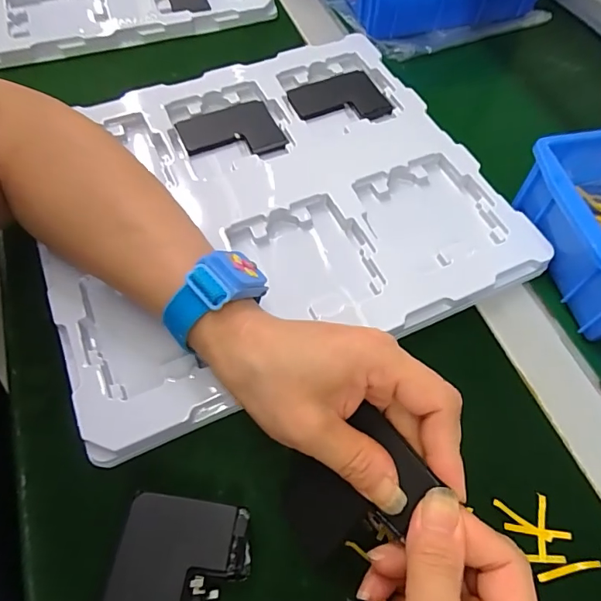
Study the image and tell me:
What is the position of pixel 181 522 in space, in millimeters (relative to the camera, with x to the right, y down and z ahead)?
(-60, 113, 229)

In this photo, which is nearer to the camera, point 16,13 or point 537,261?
point 537,261

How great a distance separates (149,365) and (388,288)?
0.159 meters

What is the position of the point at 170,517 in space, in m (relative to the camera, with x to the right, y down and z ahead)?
(-0.066, 0.111, 0.230)

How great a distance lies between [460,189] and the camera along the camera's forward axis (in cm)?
35.5

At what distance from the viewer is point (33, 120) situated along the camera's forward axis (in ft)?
0.850

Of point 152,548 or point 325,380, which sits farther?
point 152,548

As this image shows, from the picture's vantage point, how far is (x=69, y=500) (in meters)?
0.247

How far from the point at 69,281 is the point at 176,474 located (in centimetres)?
14.2

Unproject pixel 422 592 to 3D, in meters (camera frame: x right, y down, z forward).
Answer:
(0.044, 0.105, 0.163)

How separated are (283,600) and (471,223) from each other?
0.269 metres

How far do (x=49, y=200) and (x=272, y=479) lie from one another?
19.9cm

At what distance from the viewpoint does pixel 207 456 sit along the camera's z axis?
26.0cm

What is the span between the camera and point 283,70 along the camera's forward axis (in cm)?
40.2

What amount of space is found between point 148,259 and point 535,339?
0.253 metres

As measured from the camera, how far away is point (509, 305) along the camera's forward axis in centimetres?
31.5

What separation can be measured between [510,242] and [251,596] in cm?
27.2

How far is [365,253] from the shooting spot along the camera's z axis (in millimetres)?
318

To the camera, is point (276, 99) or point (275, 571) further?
point (276, 99)

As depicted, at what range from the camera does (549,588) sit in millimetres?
231

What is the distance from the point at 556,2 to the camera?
483mm

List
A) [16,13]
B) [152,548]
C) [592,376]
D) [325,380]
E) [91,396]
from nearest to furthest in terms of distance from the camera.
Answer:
[325,380] < [152,548] < [91,396] < [592,376] < [16,13]

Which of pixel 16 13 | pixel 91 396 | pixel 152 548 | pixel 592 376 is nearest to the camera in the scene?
pixel 152 548
